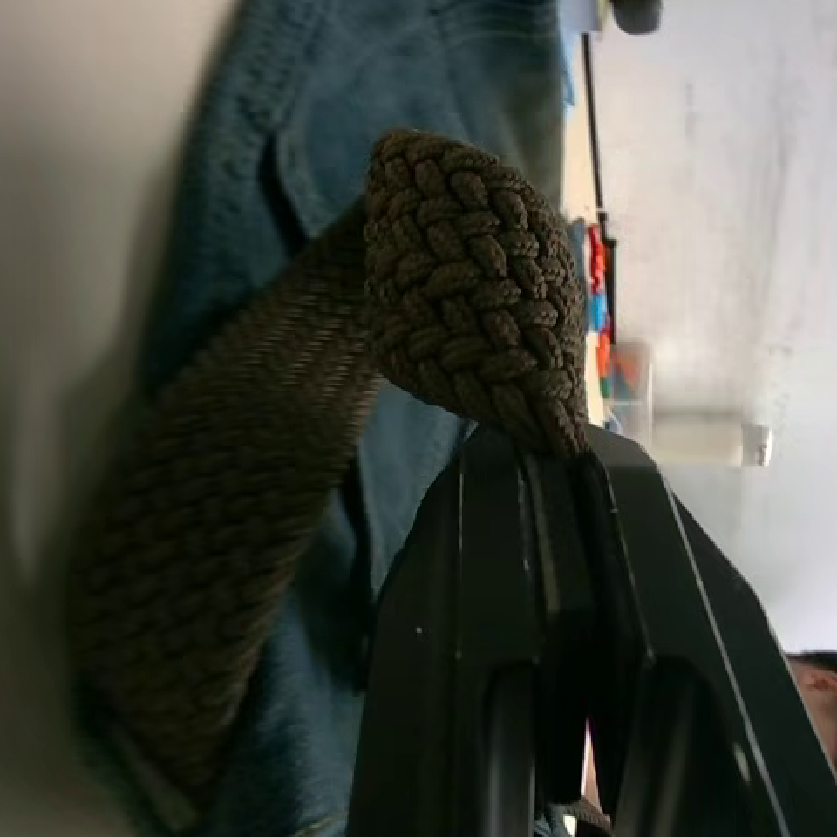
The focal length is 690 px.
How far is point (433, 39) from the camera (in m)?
0.233
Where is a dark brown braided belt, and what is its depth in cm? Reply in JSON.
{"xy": [442, 288], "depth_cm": 8.0}
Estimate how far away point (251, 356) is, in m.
0.107
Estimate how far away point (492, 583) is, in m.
0.060
